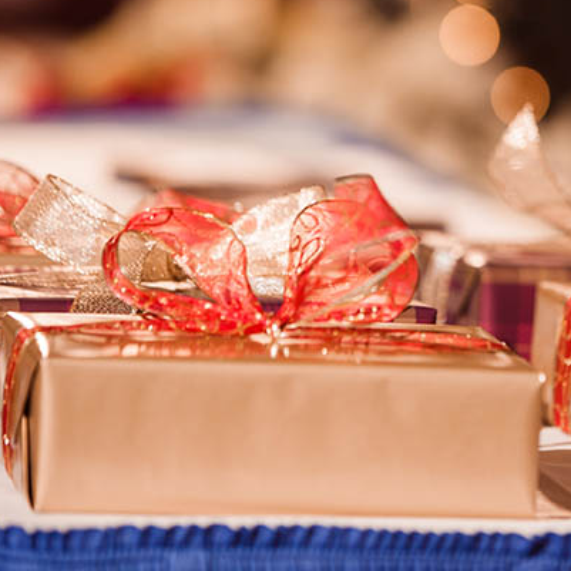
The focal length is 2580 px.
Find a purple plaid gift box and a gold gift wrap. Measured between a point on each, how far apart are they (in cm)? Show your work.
Purple plaid gift box: pixel (504, 281), depth ~ 145.0 cm
Gold gift wrap: pixel (268, 425), depth ~ 115.2 cm
Offset across the image ~ 12.9 cm
Depth offset = 145.0 - 115.2 = 29.8 cm
Straight-line distance = sqrt(offset across the image**2 + depth offset**2) = sqrt(12.9**2 + 29.8**2) = 32.5 cm
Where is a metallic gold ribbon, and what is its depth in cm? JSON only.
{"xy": [551, 188], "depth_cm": 150.1}
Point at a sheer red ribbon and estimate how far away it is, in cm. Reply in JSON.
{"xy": [316, 284], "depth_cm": 124.7}
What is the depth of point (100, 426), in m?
1.142
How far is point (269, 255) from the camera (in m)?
1.309
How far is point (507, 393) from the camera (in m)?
1.169
